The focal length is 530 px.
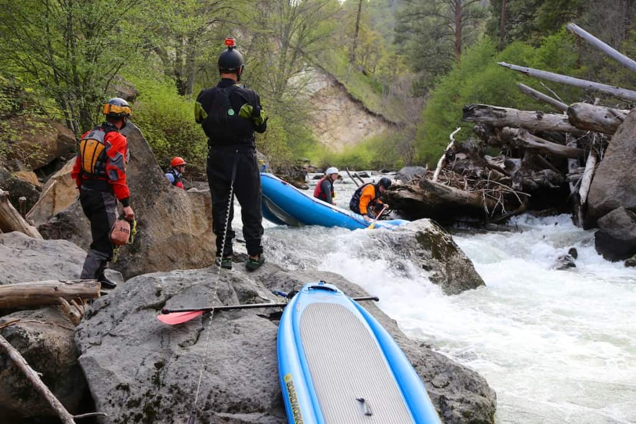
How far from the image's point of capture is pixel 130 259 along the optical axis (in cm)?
567

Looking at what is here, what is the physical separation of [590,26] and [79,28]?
59.1ft

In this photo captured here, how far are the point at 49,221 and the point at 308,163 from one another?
27683 mm

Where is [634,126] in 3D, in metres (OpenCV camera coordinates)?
(5.69, -1.54, 9.59)

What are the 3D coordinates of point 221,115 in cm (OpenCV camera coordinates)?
(-73, -73, 405)

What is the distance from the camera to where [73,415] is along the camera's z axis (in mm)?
2752

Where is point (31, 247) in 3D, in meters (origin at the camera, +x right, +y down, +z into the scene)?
(-2.45, 0.30, 4.55)

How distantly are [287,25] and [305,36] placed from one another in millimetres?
998

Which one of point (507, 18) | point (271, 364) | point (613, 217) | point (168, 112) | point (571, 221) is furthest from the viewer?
point (507, 18)

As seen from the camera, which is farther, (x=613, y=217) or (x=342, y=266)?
(x=613, y=217)

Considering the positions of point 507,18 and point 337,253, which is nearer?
point 337,253

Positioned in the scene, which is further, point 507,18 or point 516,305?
point 507,18

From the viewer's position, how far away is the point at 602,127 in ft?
32.8

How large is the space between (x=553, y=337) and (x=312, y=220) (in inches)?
192

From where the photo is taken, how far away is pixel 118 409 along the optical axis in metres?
2.84

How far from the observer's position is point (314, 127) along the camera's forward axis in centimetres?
2700

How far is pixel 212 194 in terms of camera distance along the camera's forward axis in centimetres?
428

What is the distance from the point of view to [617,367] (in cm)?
469

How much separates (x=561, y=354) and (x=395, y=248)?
9.82 feet

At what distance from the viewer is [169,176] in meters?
8.67

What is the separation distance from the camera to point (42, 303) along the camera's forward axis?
3586mm

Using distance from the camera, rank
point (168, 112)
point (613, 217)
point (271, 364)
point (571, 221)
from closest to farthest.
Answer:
point (271, 364) → point (613, 217) → point (571, 221) → point (168, 112)

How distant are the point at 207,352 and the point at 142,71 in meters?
8.75
